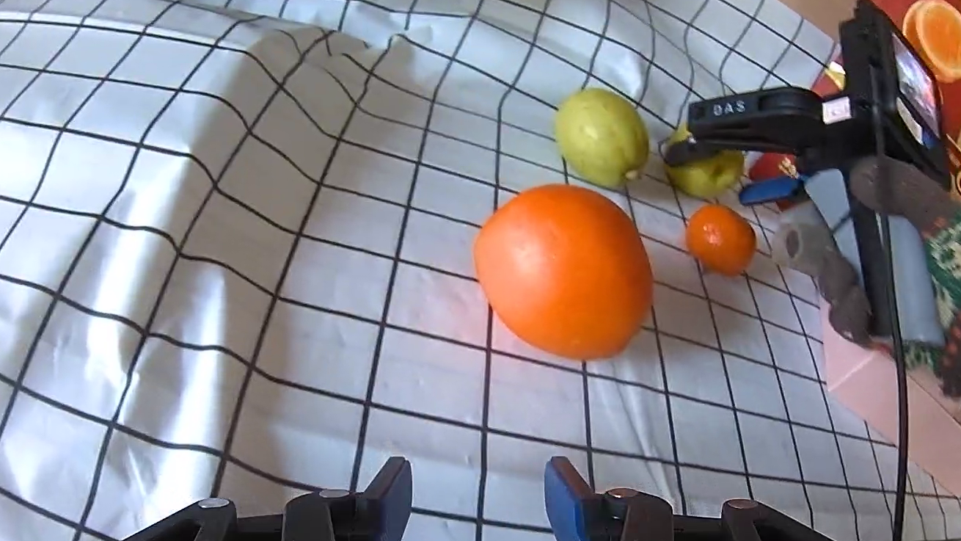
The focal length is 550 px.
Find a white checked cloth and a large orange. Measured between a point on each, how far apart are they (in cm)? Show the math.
White checked cloth: at (194, 184), depth ~ 20.6 cm
Large orange: at (561, 263), depth ~ 20.4 cm
Difference in the image plane ~ 15.6 cm
Depth difference = 20.6 - 20.4 = 0.2 cm
Distance = sqrt(difference in the image plane**2 + depth difference**2) = sqrt(15.6**2 + 0.2**2) = 15.6 cm
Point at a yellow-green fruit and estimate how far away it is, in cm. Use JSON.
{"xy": [602, 138], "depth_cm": 31.0}
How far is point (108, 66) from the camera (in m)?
0.211
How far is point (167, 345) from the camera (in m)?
0.180
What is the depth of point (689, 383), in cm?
27.0
